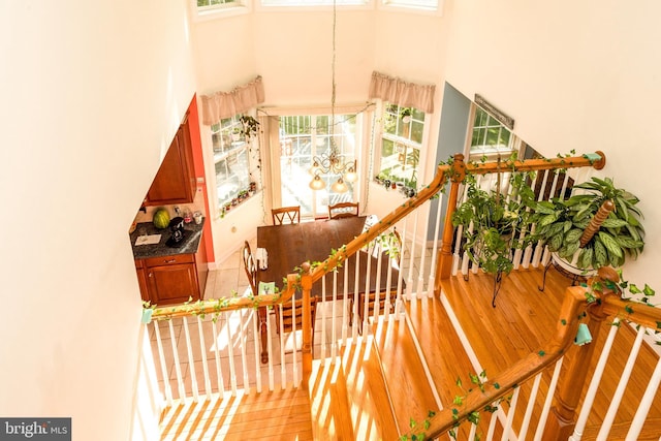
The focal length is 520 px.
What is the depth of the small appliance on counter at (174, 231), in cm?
641.0
